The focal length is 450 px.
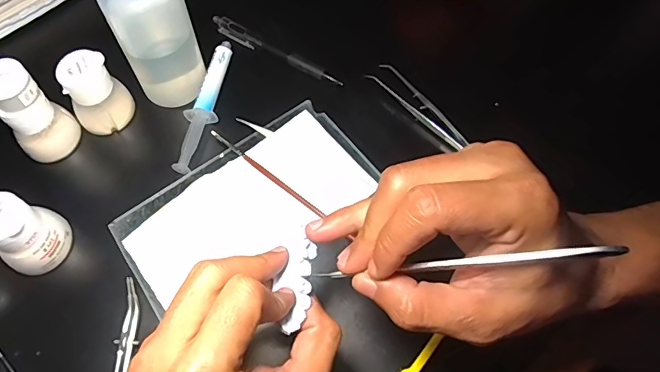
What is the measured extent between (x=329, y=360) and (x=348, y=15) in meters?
0.40

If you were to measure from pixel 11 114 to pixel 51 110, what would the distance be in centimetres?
3.0

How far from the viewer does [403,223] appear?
20.1 cm

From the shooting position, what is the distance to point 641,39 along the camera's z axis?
69.3 cm

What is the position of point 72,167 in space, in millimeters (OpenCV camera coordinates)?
(-247, -18, 401)

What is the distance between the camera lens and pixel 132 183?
43.8 cm

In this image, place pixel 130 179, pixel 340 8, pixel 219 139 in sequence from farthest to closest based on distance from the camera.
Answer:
1. pixel 340 8
2. pixel 130 179
3. pixel 219 139

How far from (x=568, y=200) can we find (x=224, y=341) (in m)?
0.46

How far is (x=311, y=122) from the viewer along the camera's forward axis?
38.1 cm

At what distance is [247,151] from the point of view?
0.37m

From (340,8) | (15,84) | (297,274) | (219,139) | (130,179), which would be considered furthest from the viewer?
(340,8)

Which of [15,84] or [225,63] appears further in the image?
[225,63]

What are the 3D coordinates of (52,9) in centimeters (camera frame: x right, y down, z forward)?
(-29.4, -18.7, 43.4)

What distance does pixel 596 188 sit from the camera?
51.4 centimetres

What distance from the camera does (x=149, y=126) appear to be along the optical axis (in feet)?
1.45

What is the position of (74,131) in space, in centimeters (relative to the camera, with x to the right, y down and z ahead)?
(-22.5, -4.7, 36.7)

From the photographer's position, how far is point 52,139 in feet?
1.16

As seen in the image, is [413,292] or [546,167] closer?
[413,292]

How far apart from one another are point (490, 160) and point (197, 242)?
0.732 feet

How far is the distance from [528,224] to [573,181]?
0.36 meters

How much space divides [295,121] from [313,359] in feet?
0.68

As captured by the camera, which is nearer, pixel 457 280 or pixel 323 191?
pixel 457 280

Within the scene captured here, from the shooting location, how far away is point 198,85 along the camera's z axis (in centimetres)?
38.6
